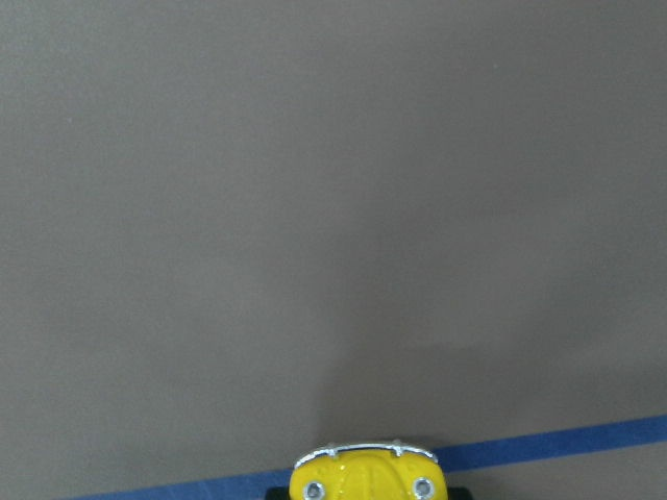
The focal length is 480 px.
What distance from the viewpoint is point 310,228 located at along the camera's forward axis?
0.532ft

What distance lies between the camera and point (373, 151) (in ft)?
0.523

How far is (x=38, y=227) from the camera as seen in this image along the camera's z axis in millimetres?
158

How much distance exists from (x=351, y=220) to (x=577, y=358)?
0.095 m

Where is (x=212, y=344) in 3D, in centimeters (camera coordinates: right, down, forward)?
(-4.2, 3.2, 16.6)

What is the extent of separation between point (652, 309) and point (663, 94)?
74 millimetres

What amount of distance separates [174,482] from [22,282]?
0.087 meters

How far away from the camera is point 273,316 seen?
0.543 feet

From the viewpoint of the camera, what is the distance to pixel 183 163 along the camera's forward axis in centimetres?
15.8

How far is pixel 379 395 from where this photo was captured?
17.1 cm

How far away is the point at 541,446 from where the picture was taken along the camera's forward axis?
175 millimetres

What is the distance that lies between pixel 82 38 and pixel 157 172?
4.7cm

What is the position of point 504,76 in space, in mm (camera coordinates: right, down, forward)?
(56, -57, 158)

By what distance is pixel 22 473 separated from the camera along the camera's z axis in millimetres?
169

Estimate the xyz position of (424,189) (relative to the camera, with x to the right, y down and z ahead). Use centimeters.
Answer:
(3.0, -2.1, 16.2)

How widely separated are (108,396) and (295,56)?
0.131 metres

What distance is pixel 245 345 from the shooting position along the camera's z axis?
0.546 ft

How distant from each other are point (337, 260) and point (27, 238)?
10.2cm
